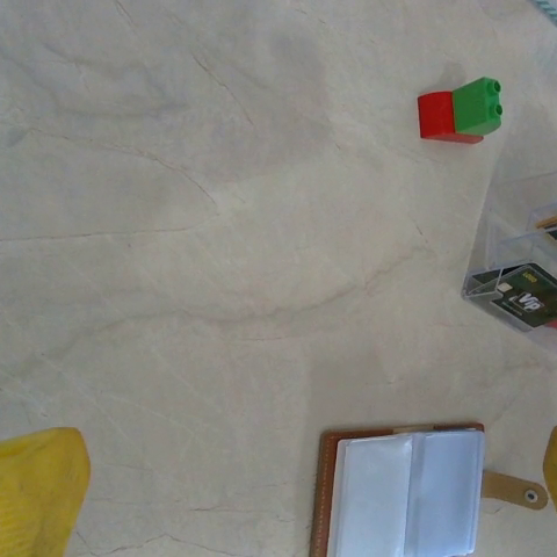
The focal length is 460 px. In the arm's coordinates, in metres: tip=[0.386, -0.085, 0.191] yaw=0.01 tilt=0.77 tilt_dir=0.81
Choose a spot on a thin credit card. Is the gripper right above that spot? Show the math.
Thin credit card: at (533, 295)
Going straight down, the gripper lands at: (128, 368)
Offset right in the image ≈ 0.297 m
Offset up in the image ≈ 0.040 m
Image right, in the arm's axes = (cos(yaw), sin(yaw)) = (cos(0.01), sin(0.01)) = (1.000, 0.010)
Image up, in the arm's axes = (-sin(yaw), cos(yaw)) = (-0.010, 1.000)
Move = offset right × image right + offset up × image up = 0.297 × (1.000, 0.010) + 0.040 × (-0.010, 1.000) = (0.297, 0.043) m
Goal = tip + move = (0.386, -0.085) + (0.297, 0.043) = (0.683, -0.042) m
Length of the move = √(0.297² + 0.043²) = 0.300 m
Lined up (within 0.02 m)? 0.300 ≥ 0.02, so no
